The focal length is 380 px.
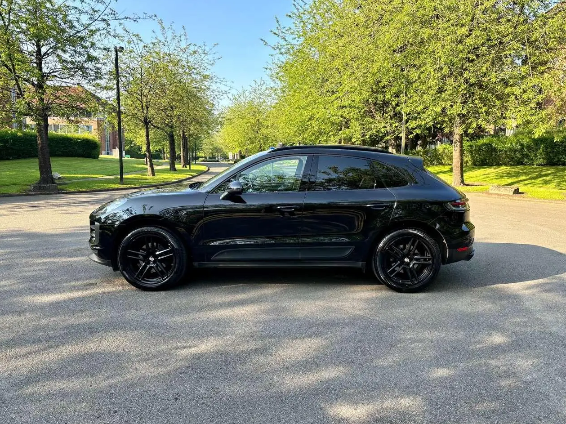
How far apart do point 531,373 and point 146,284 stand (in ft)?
12.7

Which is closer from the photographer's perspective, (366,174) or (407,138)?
(366,174)

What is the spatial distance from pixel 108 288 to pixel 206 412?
276 cm

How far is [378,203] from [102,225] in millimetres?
3277

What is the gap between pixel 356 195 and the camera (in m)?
4.46

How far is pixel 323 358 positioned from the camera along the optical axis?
3008 mm

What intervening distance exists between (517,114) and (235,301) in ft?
49.2

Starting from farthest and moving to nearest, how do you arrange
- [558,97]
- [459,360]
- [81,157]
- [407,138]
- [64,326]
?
[81,157]
[407,138]
[558,97]
[64,326]
[459,360]

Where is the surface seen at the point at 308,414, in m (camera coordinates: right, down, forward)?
(0.16, 1.25, 2.35)

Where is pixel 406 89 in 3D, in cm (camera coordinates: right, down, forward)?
(585, -579, 1795)

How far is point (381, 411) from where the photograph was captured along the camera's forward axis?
7.82 feet

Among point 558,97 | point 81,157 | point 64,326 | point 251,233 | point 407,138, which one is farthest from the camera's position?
point 81,157

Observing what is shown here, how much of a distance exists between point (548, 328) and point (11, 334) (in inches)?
193

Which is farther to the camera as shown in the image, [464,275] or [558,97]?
[558,97]

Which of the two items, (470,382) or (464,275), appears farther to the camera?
(464,275)

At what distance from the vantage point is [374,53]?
16607 millimetres

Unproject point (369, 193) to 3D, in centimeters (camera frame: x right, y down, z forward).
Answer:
(103, -22, 448)

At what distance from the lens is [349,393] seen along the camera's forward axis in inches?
101

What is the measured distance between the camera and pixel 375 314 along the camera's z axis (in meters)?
3.85

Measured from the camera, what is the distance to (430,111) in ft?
52.7

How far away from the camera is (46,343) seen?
126 inches

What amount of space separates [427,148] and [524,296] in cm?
3119

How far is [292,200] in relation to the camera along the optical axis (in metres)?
4.42
